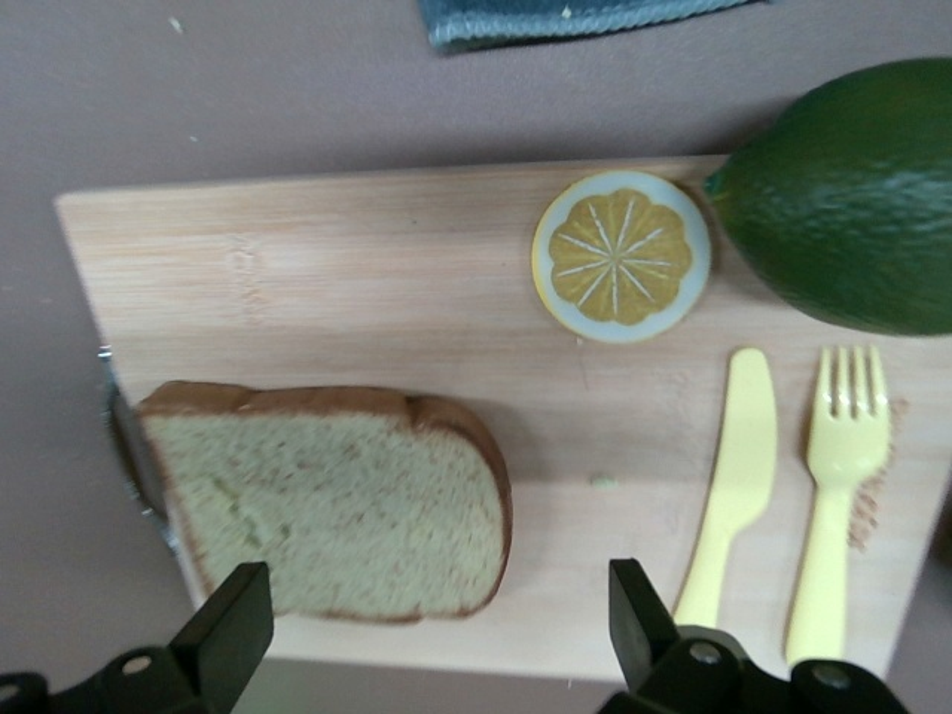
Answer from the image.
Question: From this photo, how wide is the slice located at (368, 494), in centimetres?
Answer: 14.6 centimetres

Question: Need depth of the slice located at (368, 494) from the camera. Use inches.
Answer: 9.1 inches

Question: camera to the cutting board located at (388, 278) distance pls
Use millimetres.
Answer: 209 millimetres

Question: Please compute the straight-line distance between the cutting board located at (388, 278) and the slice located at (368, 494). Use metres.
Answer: 0.087 metres

